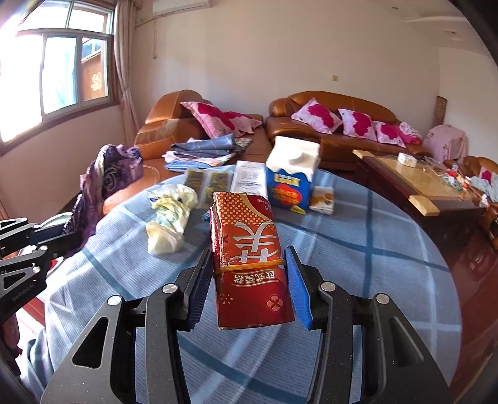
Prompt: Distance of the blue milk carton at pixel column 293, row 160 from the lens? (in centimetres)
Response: 26.0 centimetres

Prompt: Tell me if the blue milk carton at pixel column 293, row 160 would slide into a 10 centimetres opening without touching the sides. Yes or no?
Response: yes

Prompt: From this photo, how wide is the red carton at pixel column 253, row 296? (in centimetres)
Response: 4.0 centimetres

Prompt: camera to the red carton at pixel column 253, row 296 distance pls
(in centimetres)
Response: 9.7 centimetres

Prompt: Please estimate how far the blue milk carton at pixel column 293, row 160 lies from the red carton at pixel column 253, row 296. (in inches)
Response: 8.1 inches

